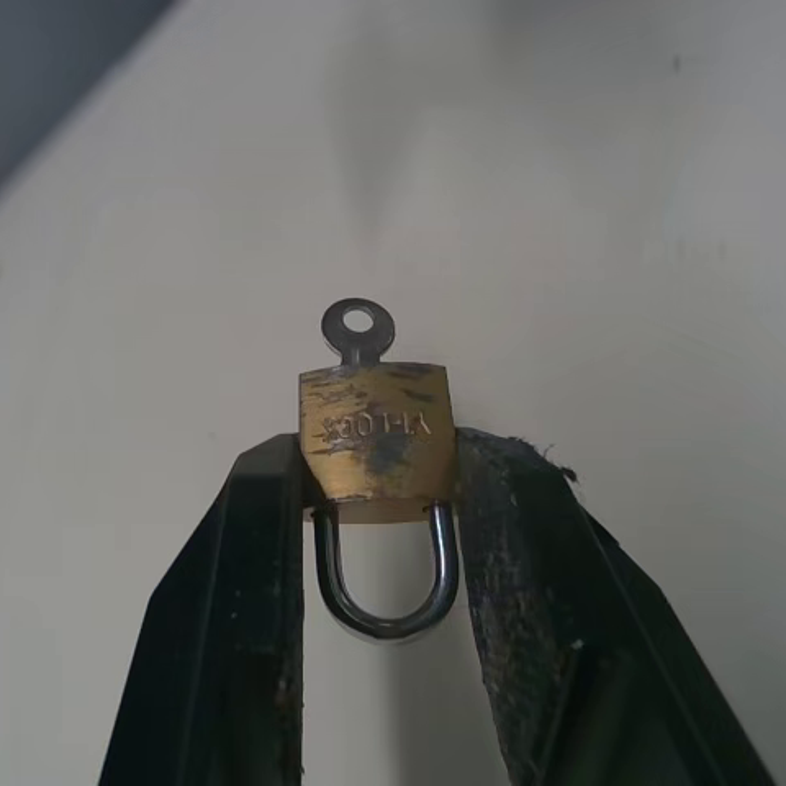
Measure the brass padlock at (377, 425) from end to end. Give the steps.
Physical size ≈ 5.5 cm
Edges: (376, 303), (381, 639)
Size in pixels = √((381 - 376)² + (639 - 303)²) = 336 px
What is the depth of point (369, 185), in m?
0.208
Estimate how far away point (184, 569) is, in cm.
7.0
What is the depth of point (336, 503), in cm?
9.0
